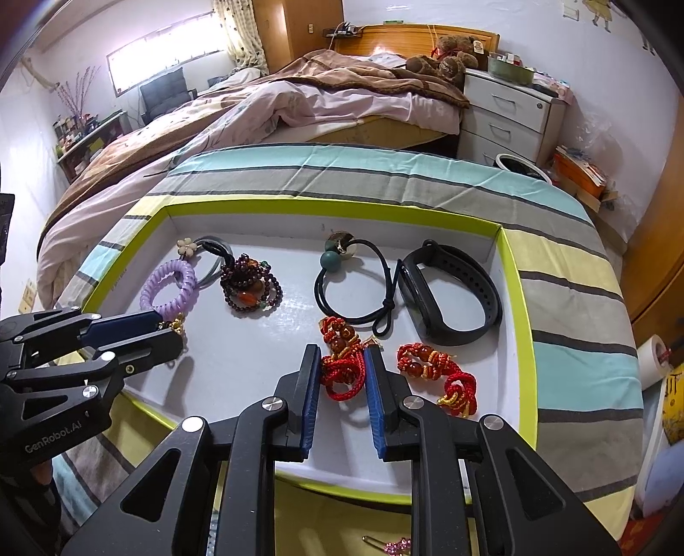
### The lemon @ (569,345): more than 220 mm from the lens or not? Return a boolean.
not visible

### Looking at this photo, is the bed @ (299,107) farther from the camera than point (397,213)? Return a boolean.
true

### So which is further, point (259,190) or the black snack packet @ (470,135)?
not in the image

### What distance is point (274,349) from the camera at? Roughly is fine.
139 mm

### At what distance from the camera does point (396,330) appear? Roughly is fine.
141 mm

### If I'm looking through this camera, how far away is the black wristband @ (449,295)? Roughly is fine.
151 mm

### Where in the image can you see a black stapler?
black stapler not visible

